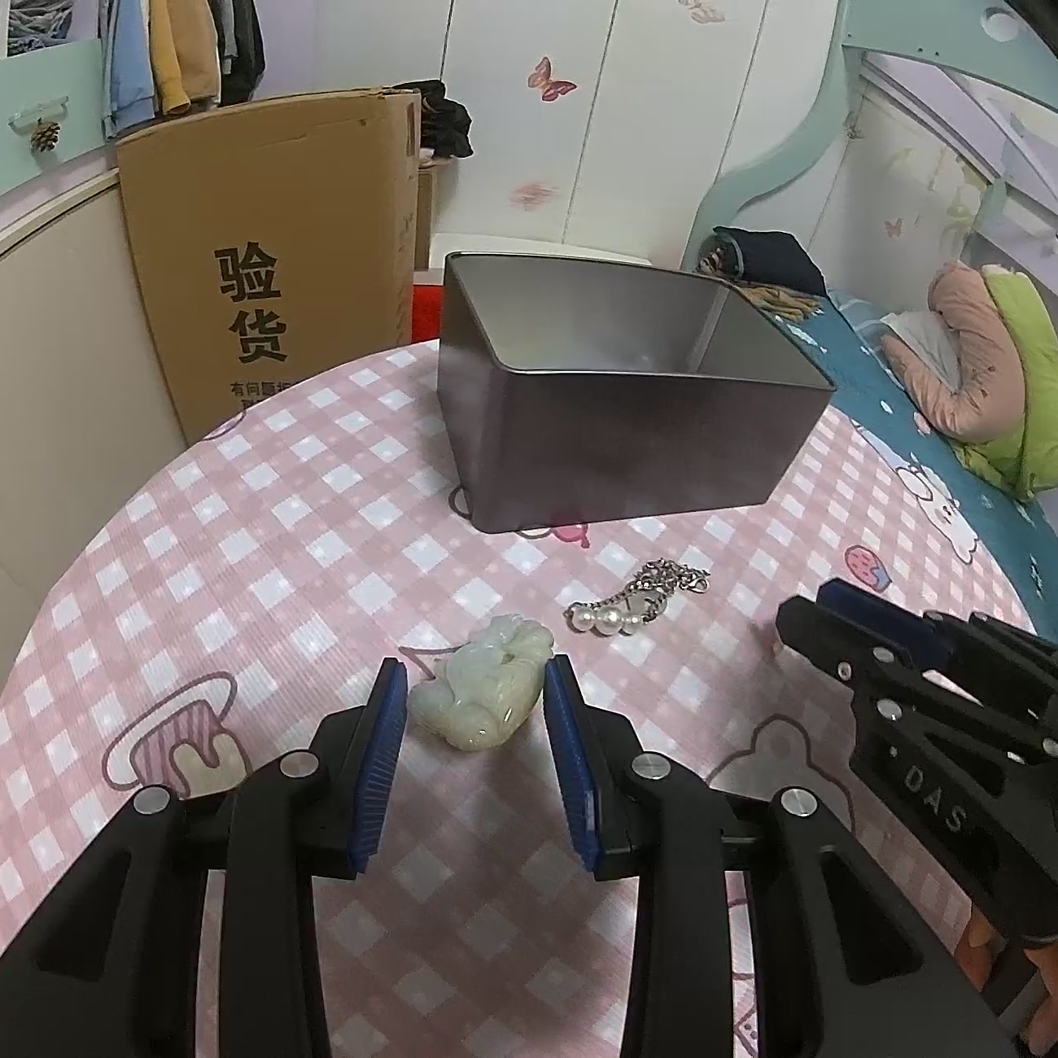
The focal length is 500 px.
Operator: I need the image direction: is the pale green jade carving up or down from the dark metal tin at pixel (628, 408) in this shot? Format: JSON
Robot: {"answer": "down"}
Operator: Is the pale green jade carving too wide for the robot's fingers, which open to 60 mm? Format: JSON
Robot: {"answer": false}
